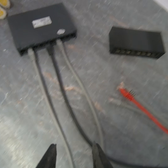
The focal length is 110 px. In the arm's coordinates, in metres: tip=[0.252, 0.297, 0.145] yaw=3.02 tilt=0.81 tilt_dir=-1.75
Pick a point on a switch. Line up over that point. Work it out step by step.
Switch: at (39, 32)
Where the gripper would land: (69, 138)
Offset right in the picture ~ -0.077 m
Offset up in the picture ~ 0.235 m
Picture right, in the arm's axes = (cos(yaw), sin(yaw)) = (cos(3.02), sin(3.02)) = (-0.993, 0.121)
Picture up, in the arm's axes = (-sin(yaw), cos(yaw)) = (-0.121, -0.993)
Move = offset right * picture right + offset up * picture up = -0.077 * (-0.993, 0.121) + 0.235 * (-0.121, -0.993) = (0.048, -0.243) m
Goal = tip + move = (0.252, 0.297) + (0.048, -0.243) = (0.300, 0.054) m
Length of the move = sqrt(0.048**2 + (-0.243)**2) = 0.248 m
Lined up to begin with (within 0.02 m)? 0.248 >= 0.02, so no
